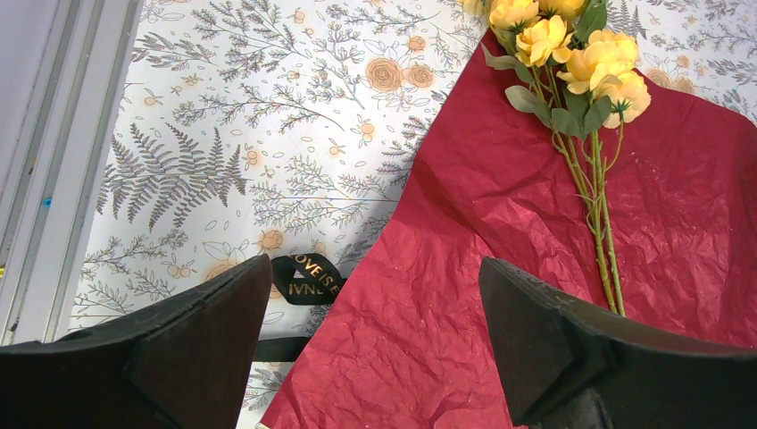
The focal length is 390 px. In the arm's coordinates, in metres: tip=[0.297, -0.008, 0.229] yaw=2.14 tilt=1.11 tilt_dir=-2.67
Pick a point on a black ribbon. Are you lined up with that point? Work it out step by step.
Black ribbon: pixel (311, 290)
Spot straight below the gripper: (332, 289)
Error right in the image: about -0.019 m
Error up in the image: about -0.001 m
Image right, in the arm's axes = (cos(yaw), sin(yaw)) = (cos(2.14), sin(2.14)) = (-0.539, 0.842)
Image up, in the arm's axes = (-sin(yaw), cos(yaw)) = (-0.842, -0.539)
Move = error right * image right + error up * image up = -0.019 * (-0.539, 0.842) + (-0.001) * (-0.842, -0.539) = (0.011, -0.015) m
Target = tip + move = (0.297, -0.008) + (0.011, -0.015) = (0.308, -0.023) m
Length of the move = sqrt(0.011^2 + (-0.015)^2) = 0.019 m
Lined up (within 0.02 m)? 0.019 < 0.02, so yes
